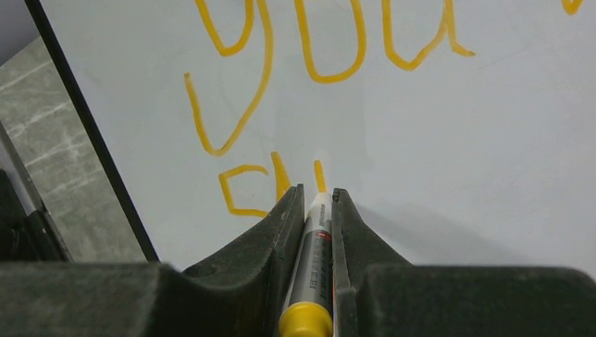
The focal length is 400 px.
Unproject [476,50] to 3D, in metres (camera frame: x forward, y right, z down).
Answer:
(0.174, 0.081, -0.054)

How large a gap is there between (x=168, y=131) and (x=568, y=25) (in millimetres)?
191

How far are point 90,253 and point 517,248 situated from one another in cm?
35.9

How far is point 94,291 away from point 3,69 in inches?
24.82

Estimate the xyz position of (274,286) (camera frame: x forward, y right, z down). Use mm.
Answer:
(79, -4, 22)

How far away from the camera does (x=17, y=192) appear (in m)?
0.444

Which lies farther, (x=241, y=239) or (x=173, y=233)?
(x=173, y=233)

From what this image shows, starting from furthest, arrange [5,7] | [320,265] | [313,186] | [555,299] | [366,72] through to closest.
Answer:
[5,7]
[313,186]
[366,72]
[320,265]
[555,299]

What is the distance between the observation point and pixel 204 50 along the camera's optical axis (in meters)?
0.182

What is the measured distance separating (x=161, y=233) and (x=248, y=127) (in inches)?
2.94

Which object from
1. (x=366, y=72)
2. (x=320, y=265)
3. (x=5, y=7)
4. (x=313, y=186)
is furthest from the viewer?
(x=5, y=7)

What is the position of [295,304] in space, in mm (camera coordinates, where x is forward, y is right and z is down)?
(82, 0, 27)

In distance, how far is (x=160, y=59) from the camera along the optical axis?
0.185 m

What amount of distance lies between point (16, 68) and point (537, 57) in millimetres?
593

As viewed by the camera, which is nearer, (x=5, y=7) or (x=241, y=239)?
(x=241, y=239)

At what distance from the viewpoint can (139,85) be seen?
0.189 metres

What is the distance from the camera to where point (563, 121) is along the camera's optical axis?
181 millimetres

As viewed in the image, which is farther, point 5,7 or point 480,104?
point 5,7

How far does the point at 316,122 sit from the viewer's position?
0.190 meters

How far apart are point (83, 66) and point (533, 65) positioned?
8.11 inches

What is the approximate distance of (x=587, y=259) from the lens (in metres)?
0.201

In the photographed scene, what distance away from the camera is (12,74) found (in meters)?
0.527

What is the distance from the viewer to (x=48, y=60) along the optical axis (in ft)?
1.701
